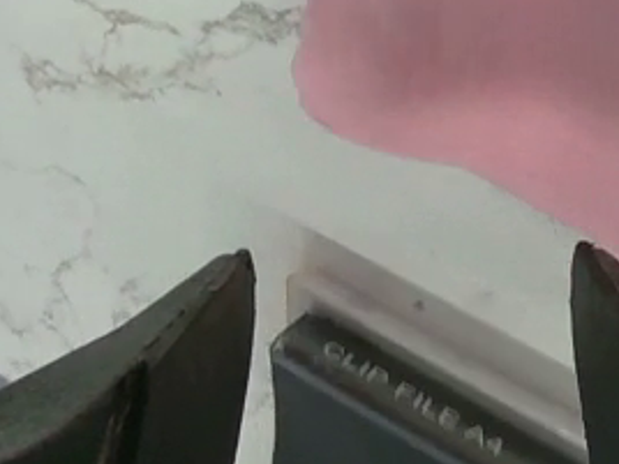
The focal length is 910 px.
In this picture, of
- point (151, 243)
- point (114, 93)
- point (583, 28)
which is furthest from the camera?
point (151, 243)

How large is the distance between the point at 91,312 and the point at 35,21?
12.6 centimetres

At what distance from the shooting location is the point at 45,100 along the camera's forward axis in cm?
29.9

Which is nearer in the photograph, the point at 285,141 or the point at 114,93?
the point at 285,141

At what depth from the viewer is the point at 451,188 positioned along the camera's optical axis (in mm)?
225

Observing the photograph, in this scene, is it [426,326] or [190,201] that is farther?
[190,201]

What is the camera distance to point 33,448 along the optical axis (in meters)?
0.076

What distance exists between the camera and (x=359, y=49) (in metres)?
0.216

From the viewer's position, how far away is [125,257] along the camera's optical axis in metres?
0.327

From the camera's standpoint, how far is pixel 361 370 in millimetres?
239

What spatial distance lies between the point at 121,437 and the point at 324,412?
0.164 meters

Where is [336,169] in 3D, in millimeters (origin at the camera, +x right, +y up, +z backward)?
(7, 17, -244)

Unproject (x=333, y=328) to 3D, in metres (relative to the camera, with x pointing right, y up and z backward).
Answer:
(0.007, -0.026, -0.248)

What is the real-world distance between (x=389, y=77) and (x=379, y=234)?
0.050 metres

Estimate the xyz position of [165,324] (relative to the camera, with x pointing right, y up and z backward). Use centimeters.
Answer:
(-1.7, -1.1, -11.2)

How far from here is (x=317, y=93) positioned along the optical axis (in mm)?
231

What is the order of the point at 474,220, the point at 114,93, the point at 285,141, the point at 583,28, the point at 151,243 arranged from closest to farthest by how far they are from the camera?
the point at 583,28 → the point at 474,220 → the point at 285,141 → the point at 114,93 → the point at 151,243

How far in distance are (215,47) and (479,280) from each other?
9.3 cm

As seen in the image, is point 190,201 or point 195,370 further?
point 190,201

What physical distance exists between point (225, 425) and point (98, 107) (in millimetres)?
177

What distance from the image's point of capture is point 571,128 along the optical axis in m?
0.195

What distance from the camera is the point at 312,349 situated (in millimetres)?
242

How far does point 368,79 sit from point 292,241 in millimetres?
68
